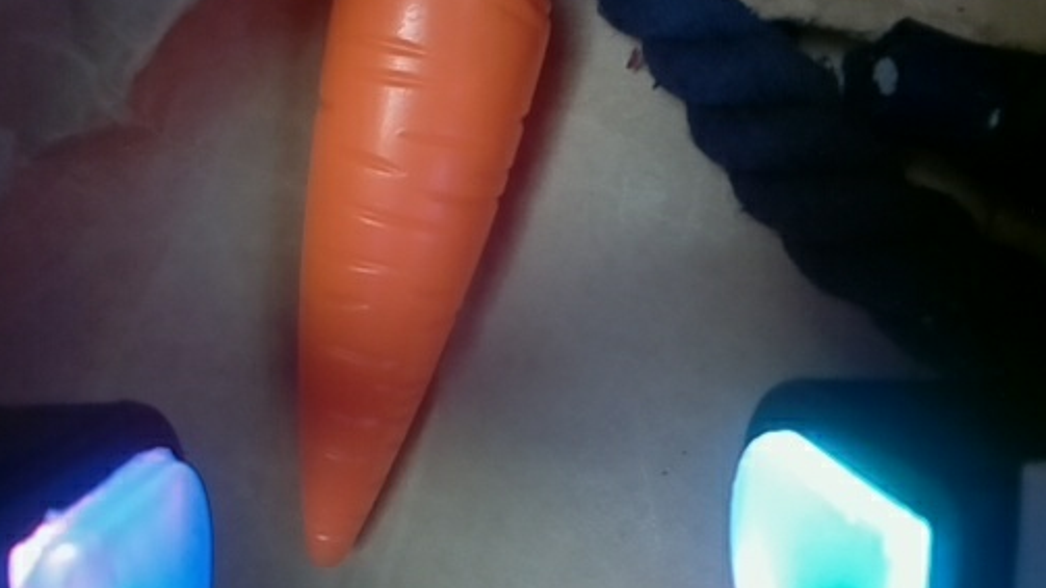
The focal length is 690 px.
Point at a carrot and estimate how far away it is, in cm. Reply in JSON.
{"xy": [441, 9], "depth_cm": 8.6}
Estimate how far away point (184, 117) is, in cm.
9.3
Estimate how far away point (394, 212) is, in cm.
9.1
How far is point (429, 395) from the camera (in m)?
0.109
